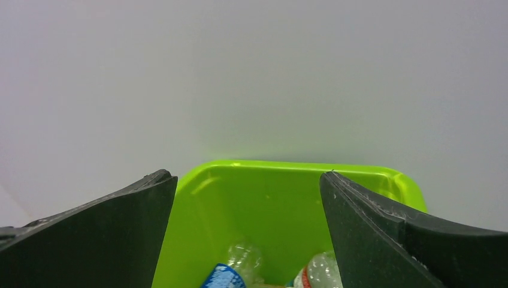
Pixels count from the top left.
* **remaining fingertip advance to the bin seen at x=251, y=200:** 10.3 centimeters
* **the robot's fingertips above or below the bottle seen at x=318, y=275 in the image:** above
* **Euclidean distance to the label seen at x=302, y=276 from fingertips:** 28.7 centimeters
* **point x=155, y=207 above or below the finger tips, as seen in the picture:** below
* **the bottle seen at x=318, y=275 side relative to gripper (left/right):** right
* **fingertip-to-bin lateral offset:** right 0.2 centimeters
